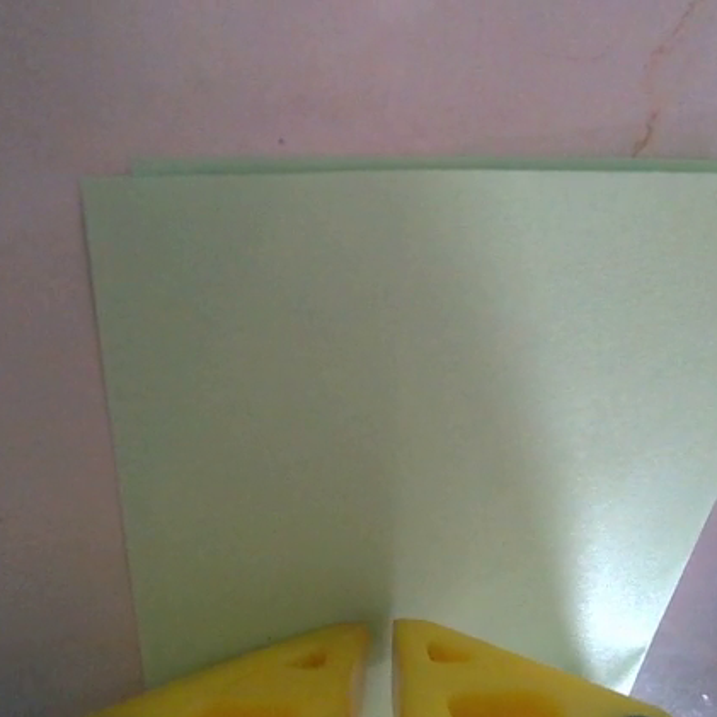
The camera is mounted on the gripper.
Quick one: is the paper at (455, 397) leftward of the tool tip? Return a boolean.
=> False
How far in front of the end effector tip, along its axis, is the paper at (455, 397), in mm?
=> 6
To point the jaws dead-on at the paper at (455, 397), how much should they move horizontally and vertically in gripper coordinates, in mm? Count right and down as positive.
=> 10, -37
